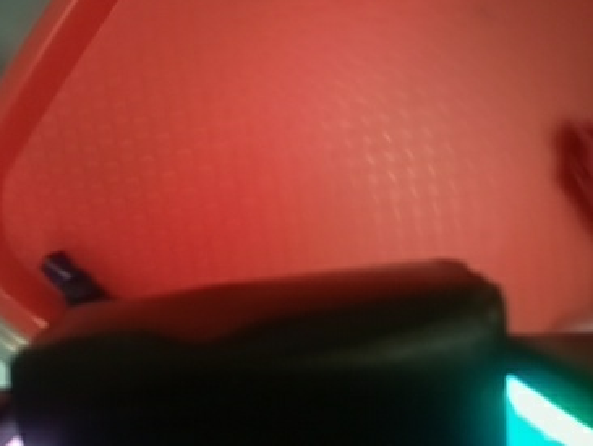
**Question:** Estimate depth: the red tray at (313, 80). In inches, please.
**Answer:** 8.8 in

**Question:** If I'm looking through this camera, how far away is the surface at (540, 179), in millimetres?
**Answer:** 227 mm

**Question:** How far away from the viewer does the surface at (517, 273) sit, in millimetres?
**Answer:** 231 mm

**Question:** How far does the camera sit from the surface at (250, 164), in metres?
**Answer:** 0.228 m

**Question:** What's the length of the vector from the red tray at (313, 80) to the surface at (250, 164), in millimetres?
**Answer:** 44 mm

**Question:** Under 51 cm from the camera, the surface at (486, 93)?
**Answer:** yes

